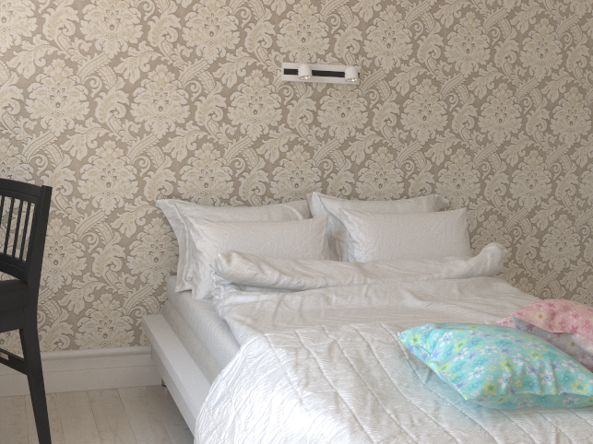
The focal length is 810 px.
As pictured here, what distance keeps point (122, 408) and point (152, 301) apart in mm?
417

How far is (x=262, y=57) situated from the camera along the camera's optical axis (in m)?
3.12

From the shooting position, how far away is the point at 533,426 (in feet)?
5.56

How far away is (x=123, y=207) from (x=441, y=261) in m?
1.20

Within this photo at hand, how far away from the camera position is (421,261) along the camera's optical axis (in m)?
2.99

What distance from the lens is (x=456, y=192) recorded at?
3518 mm

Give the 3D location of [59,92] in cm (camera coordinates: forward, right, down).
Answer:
(288, -85, -47)

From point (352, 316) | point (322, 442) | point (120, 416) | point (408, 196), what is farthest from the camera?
point (408, 196)

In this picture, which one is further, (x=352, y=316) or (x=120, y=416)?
(x=120, y=416)

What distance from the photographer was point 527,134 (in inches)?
141

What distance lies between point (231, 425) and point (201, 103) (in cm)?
149

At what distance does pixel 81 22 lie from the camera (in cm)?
287

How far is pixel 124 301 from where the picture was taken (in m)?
3.10

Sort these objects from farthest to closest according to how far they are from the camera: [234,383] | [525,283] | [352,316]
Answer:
[525,283] → [352,316] → [234,383]

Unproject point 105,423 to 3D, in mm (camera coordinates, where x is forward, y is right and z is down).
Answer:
(2809, -653, 688)

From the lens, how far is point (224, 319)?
2.48 m

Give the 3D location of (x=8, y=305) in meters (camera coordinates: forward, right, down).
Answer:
(2.26, -0.80, 0.23)

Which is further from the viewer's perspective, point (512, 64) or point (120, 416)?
point (512, 64)

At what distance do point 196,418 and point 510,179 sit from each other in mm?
2040

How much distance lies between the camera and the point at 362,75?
129 inches

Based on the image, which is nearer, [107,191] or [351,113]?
[107,191]

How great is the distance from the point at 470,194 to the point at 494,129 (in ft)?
0.99

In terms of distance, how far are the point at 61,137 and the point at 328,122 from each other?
3.43 feet
